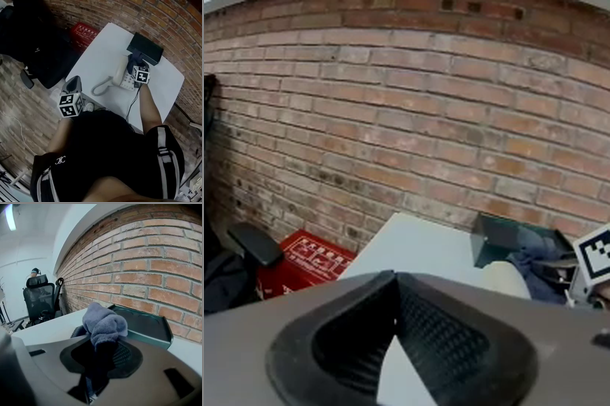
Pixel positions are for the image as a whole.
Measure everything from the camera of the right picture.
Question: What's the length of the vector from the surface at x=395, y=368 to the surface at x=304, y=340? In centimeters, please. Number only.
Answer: 29

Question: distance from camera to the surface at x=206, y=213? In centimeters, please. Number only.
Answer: 65

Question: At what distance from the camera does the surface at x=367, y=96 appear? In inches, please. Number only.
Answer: 24

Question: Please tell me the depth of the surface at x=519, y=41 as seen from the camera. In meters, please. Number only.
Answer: 0.45

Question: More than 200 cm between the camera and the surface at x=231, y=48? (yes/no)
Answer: No

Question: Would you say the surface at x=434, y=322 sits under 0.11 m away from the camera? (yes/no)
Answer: Yes

